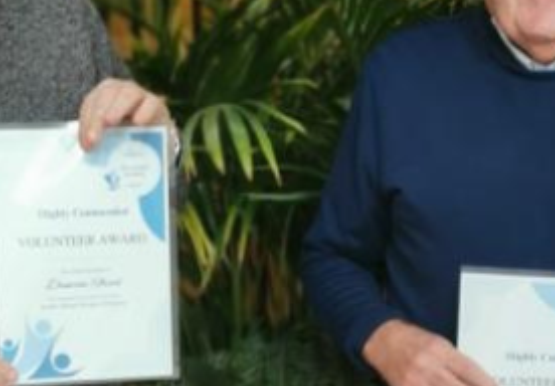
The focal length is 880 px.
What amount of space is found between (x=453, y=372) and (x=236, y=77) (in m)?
0.78

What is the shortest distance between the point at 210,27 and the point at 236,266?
0.49 m

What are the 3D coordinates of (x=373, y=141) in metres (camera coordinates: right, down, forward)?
(0.13, -0.07, 1.21)

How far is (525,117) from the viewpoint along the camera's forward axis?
1.15 metres

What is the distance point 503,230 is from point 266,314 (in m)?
0.96

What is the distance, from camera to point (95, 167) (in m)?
1.04

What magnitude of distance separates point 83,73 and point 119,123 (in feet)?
0.40

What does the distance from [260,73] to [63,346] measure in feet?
2.62

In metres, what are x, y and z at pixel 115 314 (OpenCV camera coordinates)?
(-0.20, 0.15, 1.09)

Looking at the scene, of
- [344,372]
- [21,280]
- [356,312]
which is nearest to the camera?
[21,280]

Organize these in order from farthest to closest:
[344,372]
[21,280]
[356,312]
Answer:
[344,372] → [356,312] → [21,280]

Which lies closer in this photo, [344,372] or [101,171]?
[101,171]

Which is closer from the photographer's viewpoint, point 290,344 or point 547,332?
point 547,332

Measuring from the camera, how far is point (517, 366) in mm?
1101

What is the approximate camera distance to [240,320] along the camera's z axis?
1.90 m

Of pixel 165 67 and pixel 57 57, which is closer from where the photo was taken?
pixel 57 57

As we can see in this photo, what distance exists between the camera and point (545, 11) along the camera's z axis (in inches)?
44.0

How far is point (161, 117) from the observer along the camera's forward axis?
3.58 ft

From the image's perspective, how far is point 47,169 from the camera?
3.33ft

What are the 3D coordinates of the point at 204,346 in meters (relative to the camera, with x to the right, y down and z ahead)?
(-0.16, 0.32, 1.87)

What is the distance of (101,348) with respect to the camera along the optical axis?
108 centimetres

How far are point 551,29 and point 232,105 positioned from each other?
62cm

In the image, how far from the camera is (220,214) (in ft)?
5.79
